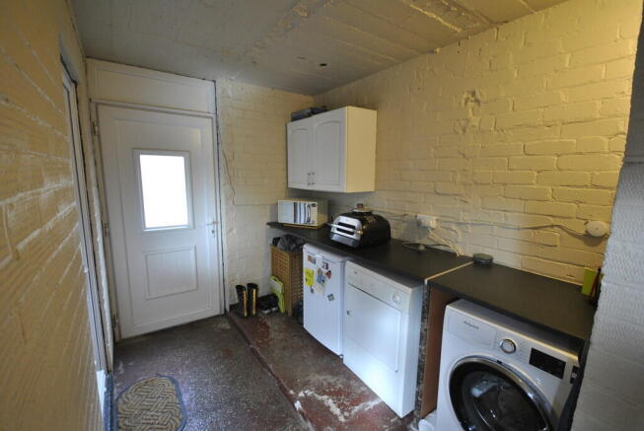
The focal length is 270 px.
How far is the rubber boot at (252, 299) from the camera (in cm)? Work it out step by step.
Edge pixels: (252, 282), (253, 315)
Real size ≈ 35.3 cm
Apparent size = sqrt((253 - 252)^2 + (315 - 282)^2) = 33 px
Distance from the camera = focal length * real size / apparent size = 270 * 35.3 / 33 = 288.8 cm
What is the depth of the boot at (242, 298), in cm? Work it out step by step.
Edge pixels: (240, 284), (245, 316)
Real size ≈ 34.5 cm
Apparent size = sqrt((245 - 240)^2 + (316 - 284)^2) = 32 px
Distance from the camera = focal length * real size / apparent size = 270 * 34.5 / 32 = 291.1 cm
